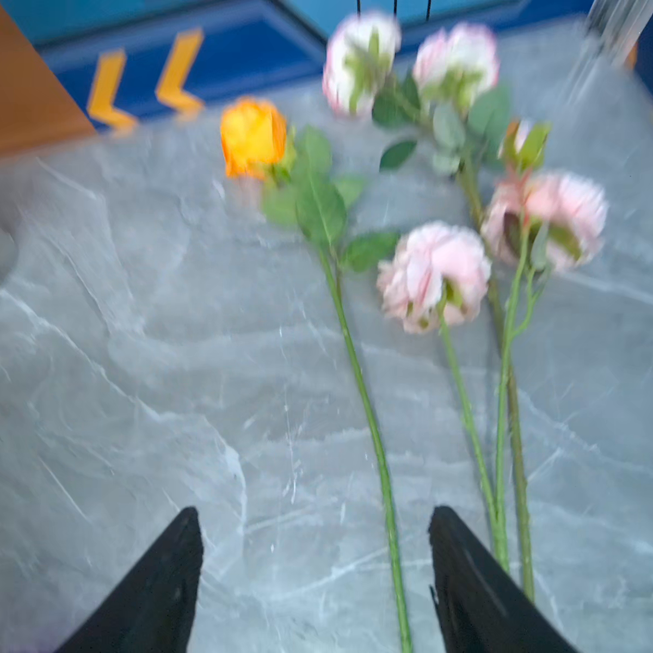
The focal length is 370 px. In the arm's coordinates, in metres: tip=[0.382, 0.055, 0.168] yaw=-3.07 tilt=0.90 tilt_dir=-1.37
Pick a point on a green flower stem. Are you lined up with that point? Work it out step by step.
Green flower stem: at (325, 264)
Spot straight below the gripper: (350, 503)
Error right in the picture ≈ -0.012 m
Error up in the picture ≈ 0.166 m
Picture right, in the arm's axes = (cos(yaw), sin(yaw)) = (cos(-3.07), sin(-3.07)) = (-0.997, -0.072)
Picture up, in the arm's axes = (-sin(yaw), cos(yaw)) = (0.072, -0.997)
Move = error right * picture right + error up * picture up = -0.012 * (-0.997, -0.072) + 0.166 * (0.072, -0.997) = (0.024, -0.165) m
New position = tip + move = (0.382, 0.055) + (0.024, -0.165) = (0.406, -0.110) m
Distance to move = sqrt(0.024^2 + (-0.165)^2) = 0.167 m
Lined up (within 0.02 m)? 0.167 >= 0.02, so no
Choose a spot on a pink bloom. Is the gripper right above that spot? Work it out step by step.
Pink bloom: at (438, 254)
Spot straight below the gripper: (350, 503)
Error right in the picture ≈ 0.067 m
Error up in the picture ≈ 0.138 m
Picture right, in the arm's axes = (cos(yaw), sin(yaw)) = (cos(-3.07), sin(-3.07)) = (-0.997, -0.072)
Picture up, in the arm's axes = (-sin(yaw), cos(yaw)) = (0.072, -0.997)
Move = error right * picture right + error up * picture up = 0.067 * (-0.997, -0.072) + 0.138 * (0.072, -0.997) = (-0.057, -0.142) m
New position = tip + move = (0.382, 0.055) + (-0.057, -0.142) = (0.325, -0.087) m
Distance to move = sqrt((-0.057)^2 + (-0.142)^2) = 0.153 m
Lined up (within 0.02 m)? 0.153 >= 0.02, so no
